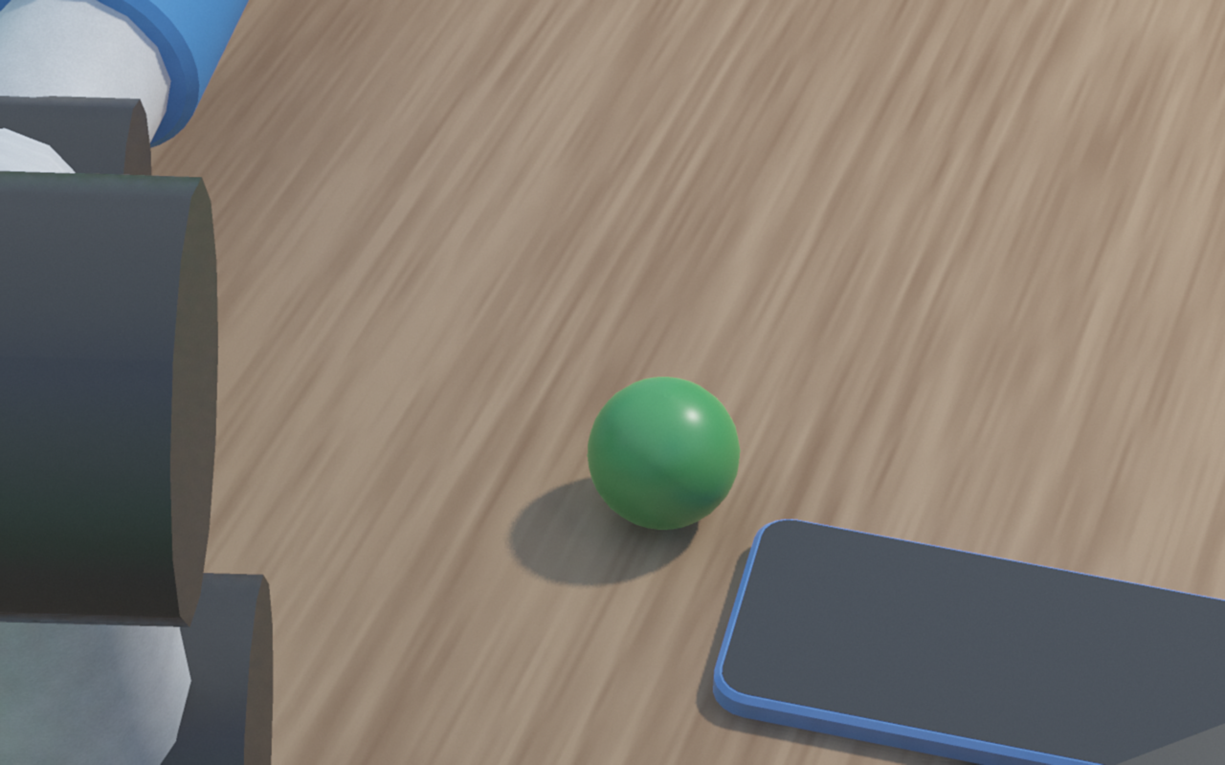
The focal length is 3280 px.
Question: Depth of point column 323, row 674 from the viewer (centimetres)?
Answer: 87.9 cm

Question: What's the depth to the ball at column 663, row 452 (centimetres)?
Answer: 89.9 cm

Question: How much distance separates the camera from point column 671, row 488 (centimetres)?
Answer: 90.1 cm

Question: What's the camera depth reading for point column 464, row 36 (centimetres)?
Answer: 111.2 cm

